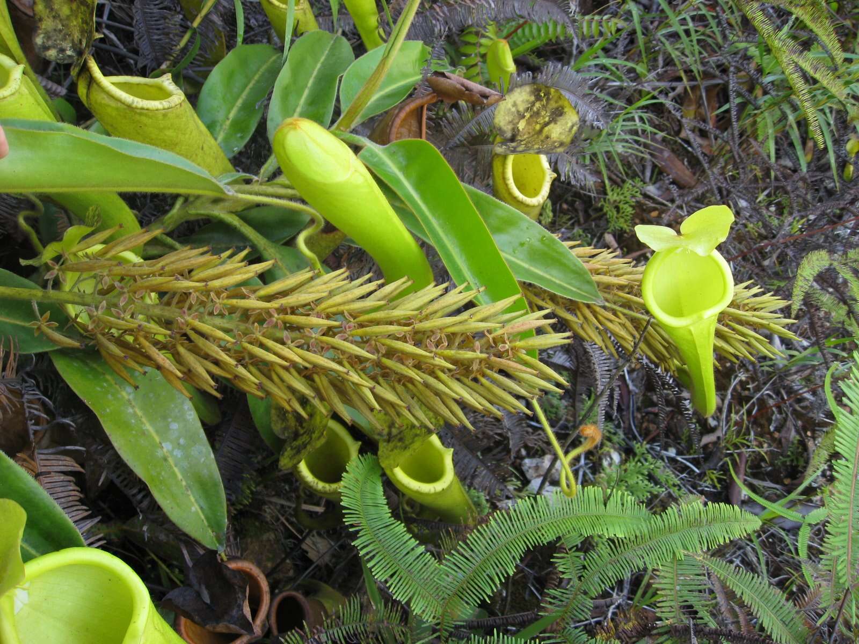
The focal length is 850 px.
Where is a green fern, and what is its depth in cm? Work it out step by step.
Pixel: (478, 549)
Edge pixels: (359, 551), (645, 523)
Size in the image = sqrt((645 - 359)^2 + (551 - 523)^2) = 287 px
Physical size ≈ 16.3 cm
Depth = focal length * physical size / size in the image = 850 * 16.3 / 287 = 48.3 cm
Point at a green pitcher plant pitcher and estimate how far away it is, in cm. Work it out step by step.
Pixel: (691, 292)
Edge pixels: (687, 218), (696, 409)
Size in the image = sqrt((696 - 687)^2 + (409 - 218)^2) = 191 px
Physical size ≈ 11.0 cm
Depth = focal length * physical size / size in the image = 850 * 11.0 / 191 = 49.0 cm
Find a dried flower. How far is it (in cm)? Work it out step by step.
Pixel: (311, 335)
Edge pixels: (41, 326), (560, 378)
Size in the image = sqrt((560 - 41)^2 + (378 - 326)^2) = 522 px
Physical size ≈ 25.4 cm
Depth = focal length * physical size / size in the image = 850 * 25.4 / 522 = 41.4 cm
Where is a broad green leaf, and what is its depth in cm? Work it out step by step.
Pixel: (515, 256)
Edge pixels: (387, 191), (601, 299)
Size in the image = sqrt((601 - 387)^2 + (299 - 191)^2) = 240 px
Physical size ≈ 14.3 cm
Depth = focal length * physical size / size in the image = 850 * 14.3 / 240 = 50.6 cm
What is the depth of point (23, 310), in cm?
45.5
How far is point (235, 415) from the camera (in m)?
0.55
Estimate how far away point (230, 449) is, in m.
0.54
